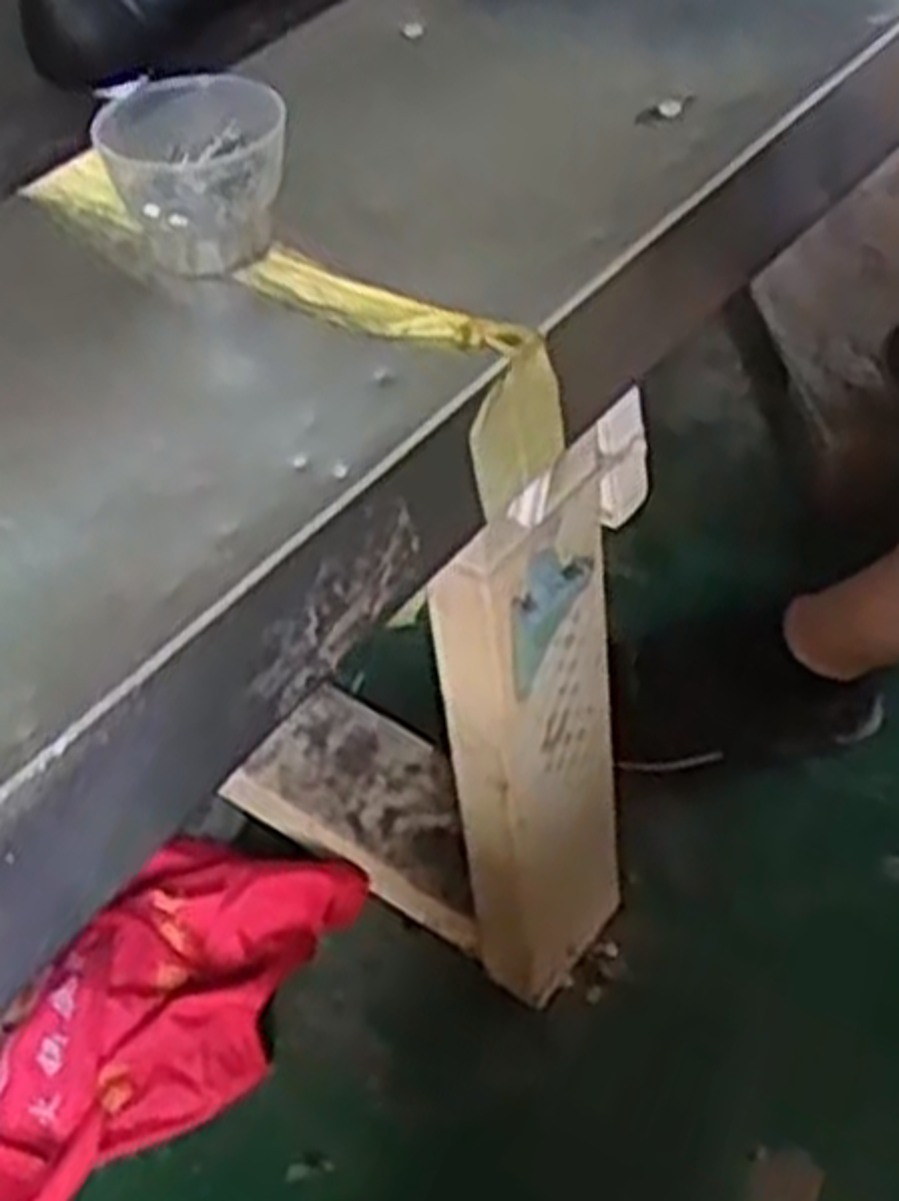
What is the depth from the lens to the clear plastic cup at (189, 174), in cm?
55.5
